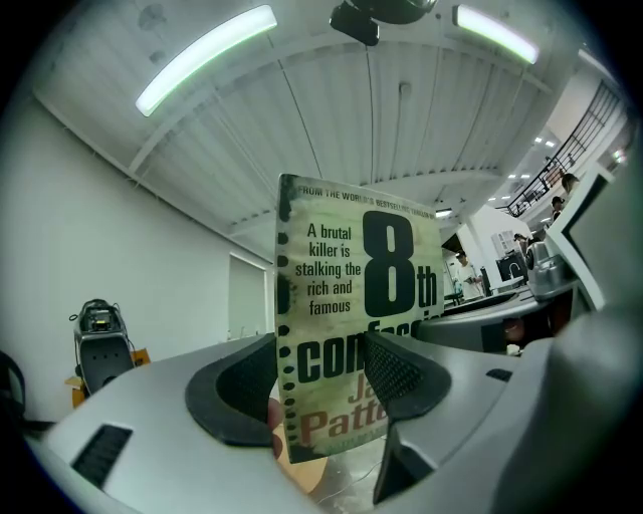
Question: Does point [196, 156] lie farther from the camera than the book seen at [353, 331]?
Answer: Yes.

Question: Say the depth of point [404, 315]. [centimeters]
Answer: The depth is 10.7 cm.

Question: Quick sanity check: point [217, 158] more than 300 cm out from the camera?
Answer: No.

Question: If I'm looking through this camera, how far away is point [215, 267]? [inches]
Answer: I'd estimate 91.9 in.

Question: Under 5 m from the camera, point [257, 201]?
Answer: Yes.

